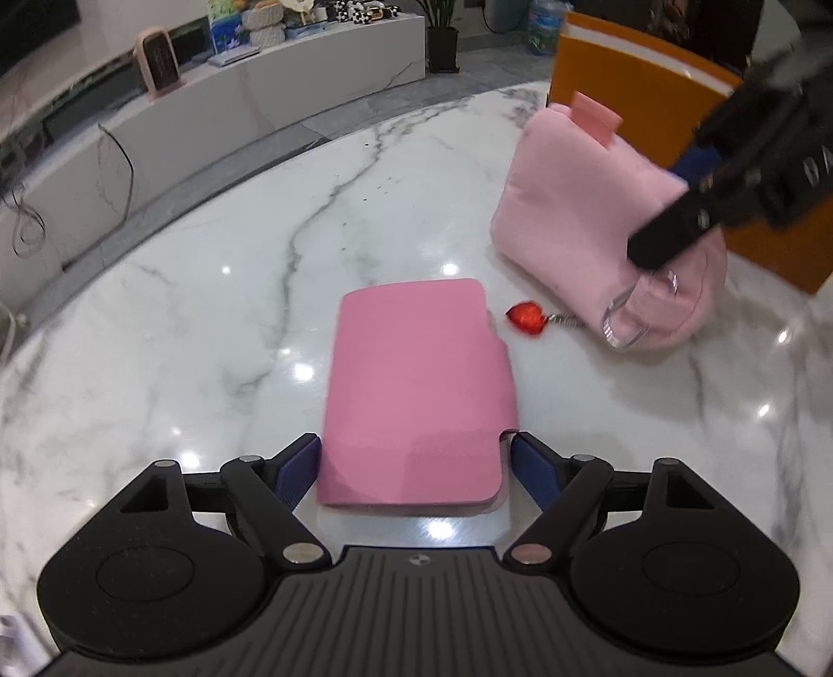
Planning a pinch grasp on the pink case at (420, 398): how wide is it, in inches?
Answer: 3.0 inches
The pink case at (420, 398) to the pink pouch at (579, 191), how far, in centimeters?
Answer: 11.0 centimeters
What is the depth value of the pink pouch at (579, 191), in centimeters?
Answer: 14.7 centimeters
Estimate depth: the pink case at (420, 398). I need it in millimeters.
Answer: 149 millimeters
